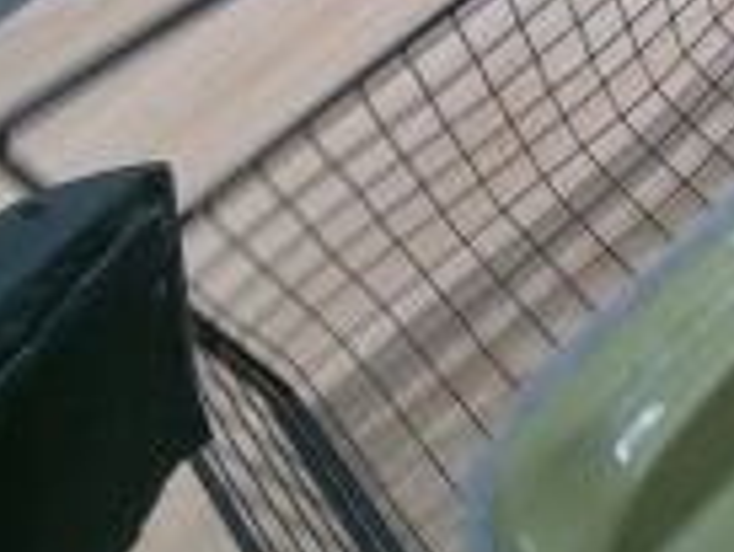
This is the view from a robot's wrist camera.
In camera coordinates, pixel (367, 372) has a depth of 0.302 metres.
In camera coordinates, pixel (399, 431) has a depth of 0.291 metres.
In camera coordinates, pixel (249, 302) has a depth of 0.330 metres.
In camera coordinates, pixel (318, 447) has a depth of 0.295 metres.
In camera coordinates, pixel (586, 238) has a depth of 0.293 metres.
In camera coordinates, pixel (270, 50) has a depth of 0.374 metres.
